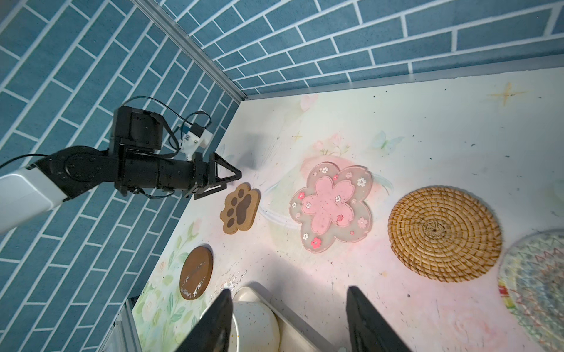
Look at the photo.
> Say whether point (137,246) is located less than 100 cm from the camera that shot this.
Yes
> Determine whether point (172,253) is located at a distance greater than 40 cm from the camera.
Yes
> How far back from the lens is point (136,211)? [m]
0.595
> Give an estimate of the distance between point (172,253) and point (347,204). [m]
0.524
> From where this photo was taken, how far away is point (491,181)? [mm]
234
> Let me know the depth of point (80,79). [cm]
47.1
